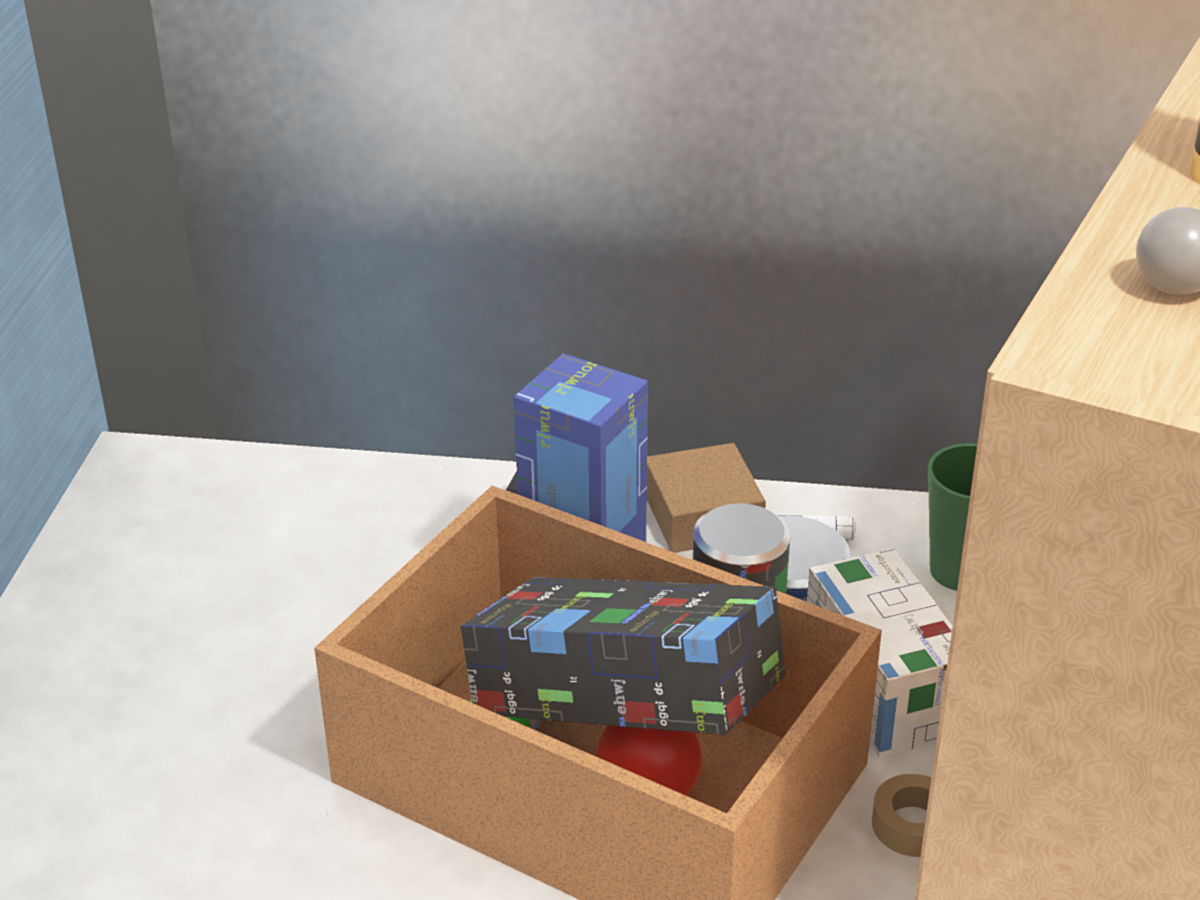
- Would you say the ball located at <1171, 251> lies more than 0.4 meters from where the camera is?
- Yes.
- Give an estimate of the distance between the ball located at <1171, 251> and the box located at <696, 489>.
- Around 0.599 meters.
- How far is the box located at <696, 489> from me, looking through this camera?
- I'd say 1.437 meters.
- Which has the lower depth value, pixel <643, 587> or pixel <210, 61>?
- Pixel <643, 587> is closer to the camera.
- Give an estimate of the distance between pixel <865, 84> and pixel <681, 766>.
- I'd say 0.708 meters.
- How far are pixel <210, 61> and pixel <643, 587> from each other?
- Around 0.768 meters.
